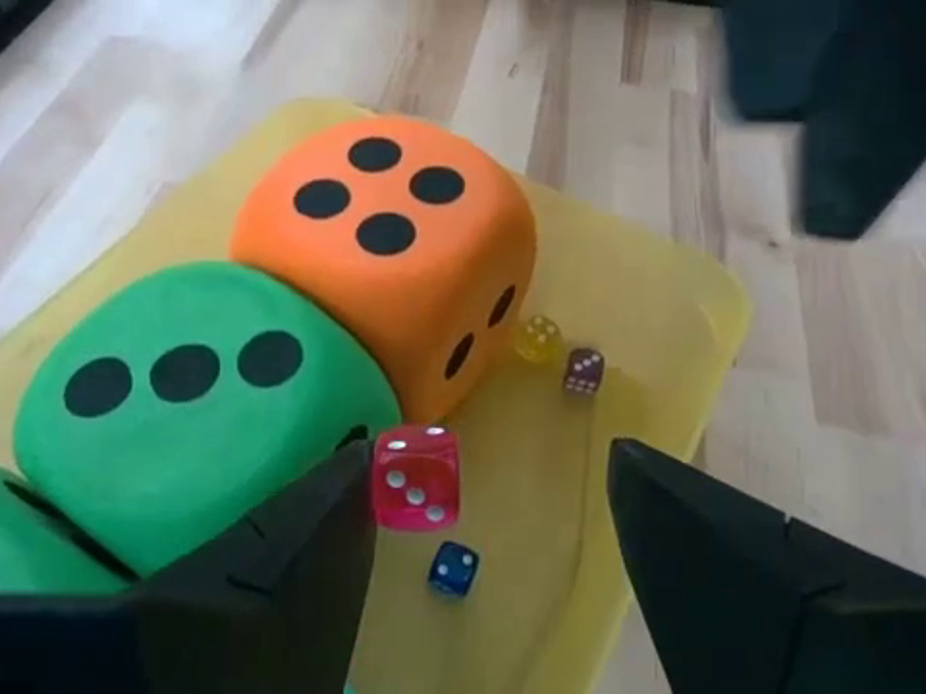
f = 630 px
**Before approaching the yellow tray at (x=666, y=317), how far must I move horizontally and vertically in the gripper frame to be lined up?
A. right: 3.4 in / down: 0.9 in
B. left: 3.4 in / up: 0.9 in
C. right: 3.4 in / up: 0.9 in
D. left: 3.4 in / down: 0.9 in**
A

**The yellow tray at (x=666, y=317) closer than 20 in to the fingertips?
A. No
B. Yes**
B

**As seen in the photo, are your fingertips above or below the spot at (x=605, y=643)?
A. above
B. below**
A

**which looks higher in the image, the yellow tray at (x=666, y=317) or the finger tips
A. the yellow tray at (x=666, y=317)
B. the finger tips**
A

